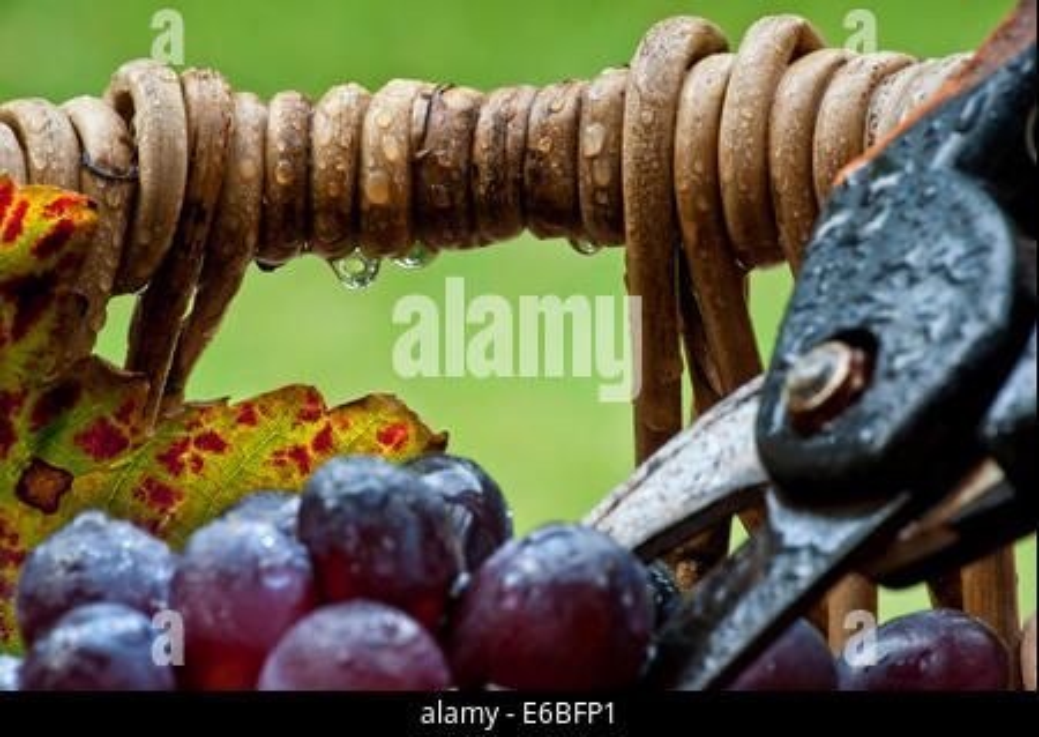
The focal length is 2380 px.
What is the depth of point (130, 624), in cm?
20.7
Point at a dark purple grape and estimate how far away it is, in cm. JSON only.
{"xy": [552, 615], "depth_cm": 20.7}
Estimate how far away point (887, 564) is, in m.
0.21
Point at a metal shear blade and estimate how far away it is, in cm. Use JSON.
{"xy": [765, 587], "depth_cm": 21.2}
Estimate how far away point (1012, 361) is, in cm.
20.6
